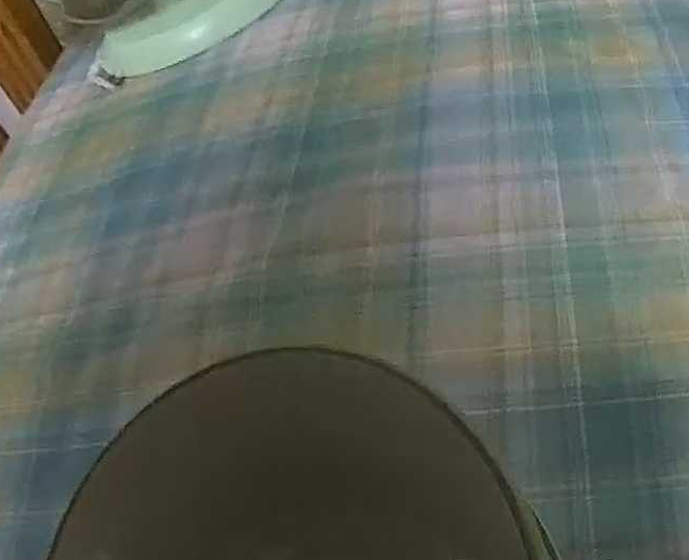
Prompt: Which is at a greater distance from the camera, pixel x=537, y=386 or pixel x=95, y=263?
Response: pixel x=95, y=263

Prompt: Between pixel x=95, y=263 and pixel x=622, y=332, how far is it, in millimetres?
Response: 273

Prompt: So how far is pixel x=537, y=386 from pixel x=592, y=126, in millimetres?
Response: 143

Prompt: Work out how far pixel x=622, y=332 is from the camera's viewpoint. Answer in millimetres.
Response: 225

